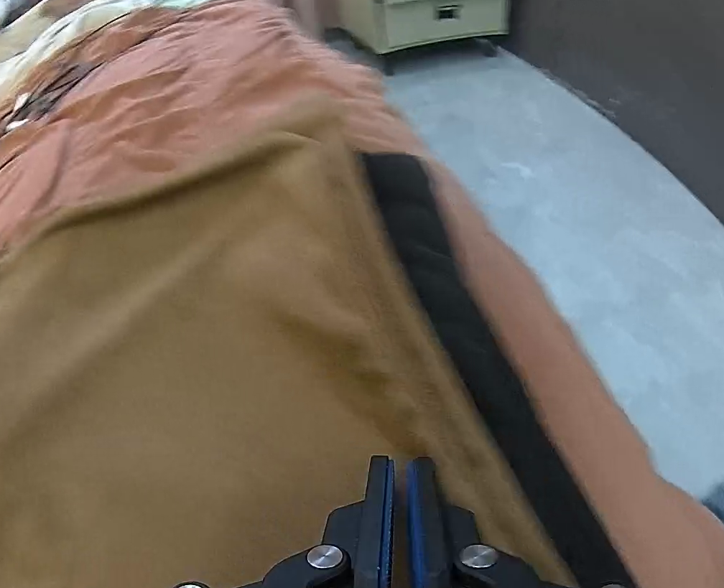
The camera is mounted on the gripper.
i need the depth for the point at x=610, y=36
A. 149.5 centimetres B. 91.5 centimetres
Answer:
B
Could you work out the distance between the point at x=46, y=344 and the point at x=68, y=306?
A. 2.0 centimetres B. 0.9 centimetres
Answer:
A
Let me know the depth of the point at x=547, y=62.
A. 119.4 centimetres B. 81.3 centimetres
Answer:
A
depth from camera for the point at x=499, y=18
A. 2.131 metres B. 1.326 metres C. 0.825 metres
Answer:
B
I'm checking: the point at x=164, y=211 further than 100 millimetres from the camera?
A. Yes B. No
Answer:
A
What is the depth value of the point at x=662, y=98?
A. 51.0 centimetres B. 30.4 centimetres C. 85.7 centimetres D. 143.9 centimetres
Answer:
C
